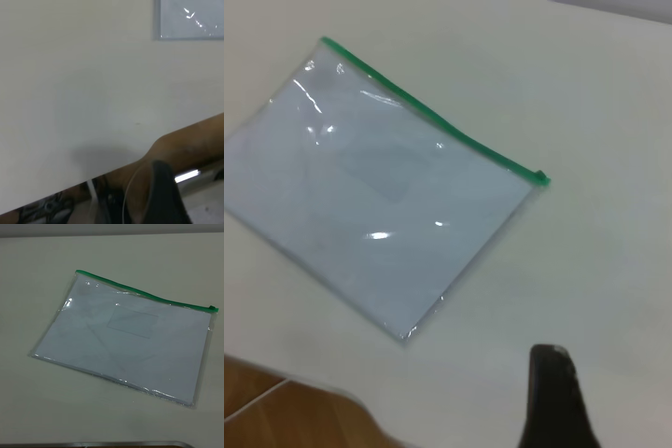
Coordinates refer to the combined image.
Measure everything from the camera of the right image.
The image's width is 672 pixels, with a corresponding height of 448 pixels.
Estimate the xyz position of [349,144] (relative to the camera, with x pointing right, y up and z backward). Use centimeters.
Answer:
(-10.8, 8.7, -62.2)

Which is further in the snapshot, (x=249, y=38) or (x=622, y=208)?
(x=249, y=38)

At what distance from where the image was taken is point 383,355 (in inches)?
19.65

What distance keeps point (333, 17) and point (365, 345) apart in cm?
44.4

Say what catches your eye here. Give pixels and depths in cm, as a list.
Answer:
- bag [367,178]: 59.8 cm

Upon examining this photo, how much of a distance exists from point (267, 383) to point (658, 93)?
1.04m

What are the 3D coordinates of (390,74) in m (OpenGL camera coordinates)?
(-0.068, 0.179, -0.680)

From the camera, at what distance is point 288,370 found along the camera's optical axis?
0.49 meters

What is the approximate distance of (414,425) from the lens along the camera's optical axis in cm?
46.9

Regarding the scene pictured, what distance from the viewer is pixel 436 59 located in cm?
69.5

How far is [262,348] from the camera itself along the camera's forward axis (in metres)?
0.50

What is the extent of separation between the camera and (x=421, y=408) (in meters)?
0.48

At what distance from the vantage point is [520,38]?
2.351 ft

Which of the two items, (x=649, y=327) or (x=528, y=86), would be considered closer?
(x=649, y=327)

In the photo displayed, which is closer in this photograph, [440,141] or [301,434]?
[440,141]

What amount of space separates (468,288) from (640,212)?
19.6cm

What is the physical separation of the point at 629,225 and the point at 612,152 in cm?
9.3

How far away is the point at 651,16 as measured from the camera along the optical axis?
2.441ft
